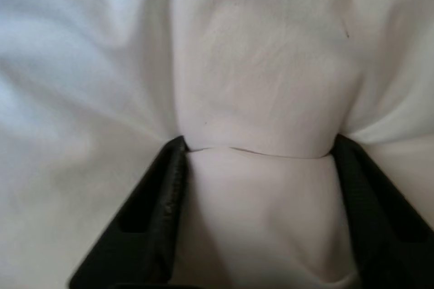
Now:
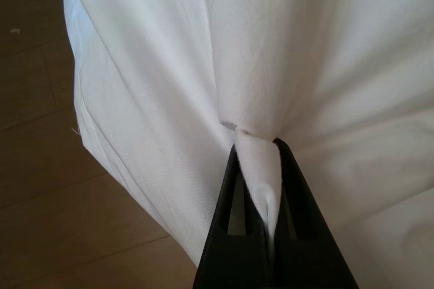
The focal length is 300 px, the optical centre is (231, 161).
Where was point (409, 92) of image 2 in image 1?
out of view
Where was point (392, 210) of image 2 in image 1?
out of view
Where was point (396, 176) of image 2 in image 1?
out of view
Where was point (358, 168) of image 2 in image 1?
out of view
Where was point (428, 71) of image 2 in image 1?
out of view
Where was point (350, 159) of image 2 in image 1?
out of view
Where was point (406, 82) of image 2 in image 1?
out of view
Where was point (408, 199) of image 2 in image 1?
out of view
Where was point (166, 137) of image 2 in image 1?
out of view
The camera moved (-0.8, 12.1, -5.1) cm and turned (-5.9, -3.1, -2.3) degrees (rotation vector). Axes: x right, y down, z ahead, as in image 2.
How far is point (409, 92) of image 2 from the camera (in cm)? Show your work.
Same point in image 1: out of view, so can't triangulate
Depth by eye ≈ 15.0 cm
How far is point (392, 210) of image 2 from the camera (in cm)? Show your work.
Same point in image 1: out of view, so can't triangulate
Depth by eye ≈ 16.4 cm
